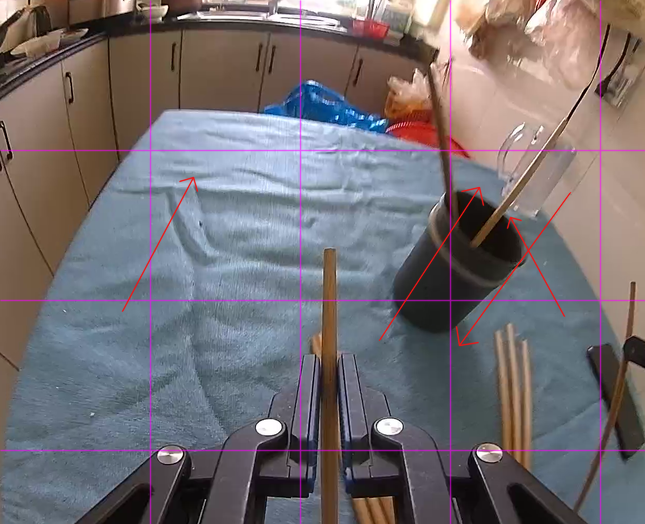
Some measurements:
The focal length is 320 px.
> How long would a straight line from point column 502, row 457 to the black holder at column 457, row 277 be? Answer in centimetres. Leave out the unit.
17.2
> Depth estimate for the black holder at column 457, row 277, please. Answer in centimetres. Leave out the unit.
21.6
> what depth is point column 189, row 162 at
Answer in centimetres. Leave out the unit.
35.7
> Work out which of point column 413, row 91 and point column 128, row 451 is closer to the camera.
point column 128, row 451
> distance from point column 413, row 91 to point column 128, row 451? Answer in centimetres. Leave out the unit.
127.2
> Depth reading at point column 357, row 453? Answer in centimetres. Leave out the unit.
6.8
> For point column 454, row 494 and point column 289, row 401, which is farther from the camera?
point column 289, row 401
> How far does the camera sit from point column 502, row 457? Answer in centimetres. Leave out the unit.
5.7
